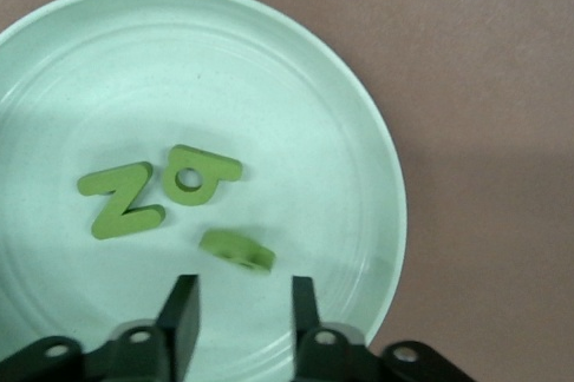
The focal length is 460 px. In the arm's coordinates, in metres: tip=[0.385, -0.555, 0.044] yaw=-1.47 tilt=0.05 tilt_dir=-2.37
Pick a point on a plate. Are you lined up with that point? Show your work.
Plate: at (8, 91)
Going straight down, the gripper lands at: (246, 269)
Offset right in the image ≈ -0.093 m
Offset up in the image ≈ 0.082 m
Image right, in the arm's axes = (cos(yaw), sin(yaw)) = (cos(-1.47), sin(-1.47)) = (0.101, -0.995)
Image up, in the arm's axes = (-sin(yaw), cos(yaw)) = (0.995, 0.101)
Move = offset right · image right + offset up · image up = -0.093 · (0.101, -0.995) + 0.082 · (0.995, 0.101) = (0.072, 0.101) m
Target = tip + move = (0.385, -0.555) + (0.072, 0.101) = (0.457, -0.454) m
Length of the move = √(0.072² + 0.101²) = 0.124 m
Lined up (within 0.02 m)? 0.124 ≥ 0.02, so no
